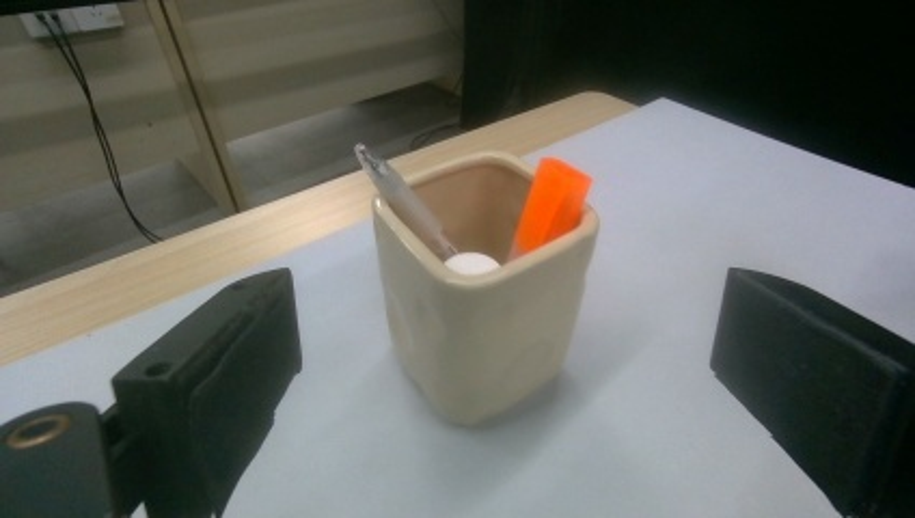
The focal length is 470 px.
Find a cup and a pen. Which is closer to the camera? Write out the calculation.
Cup: pixel (484, 292), depth ≈ 16.8 cm
Pen: pixel (400, 197), depth ≈ 20.8 cm
Depths: 16.8 < 20.8
Answer: cup
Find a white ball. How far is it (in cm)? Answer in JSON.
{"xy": [471, 262], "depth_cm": 20.3}
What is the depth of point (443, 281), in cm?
16.7
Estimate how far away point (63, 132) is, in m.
1.072
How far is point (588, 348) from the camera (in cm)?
27.6
